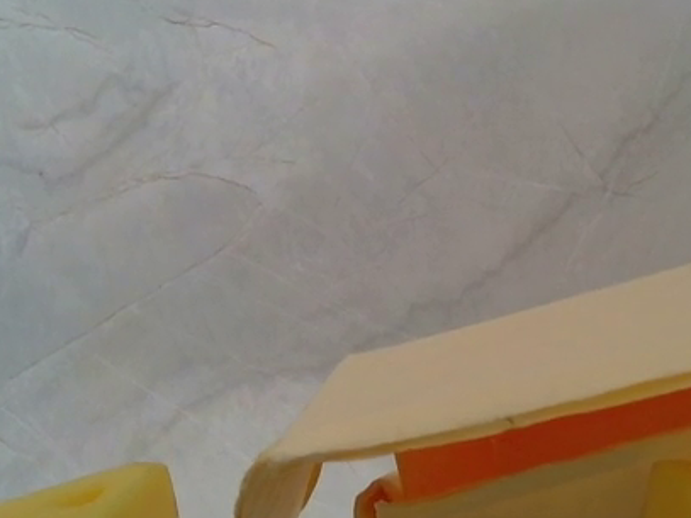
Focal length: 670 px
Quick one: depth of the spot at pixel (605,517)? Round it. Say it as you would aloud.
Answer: Nine centimetres
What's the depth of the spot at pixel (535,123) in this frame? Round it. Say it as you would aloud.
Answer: Twenty-one centimetres
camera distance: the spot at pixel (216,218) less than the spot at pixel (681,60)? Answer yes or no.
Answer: No
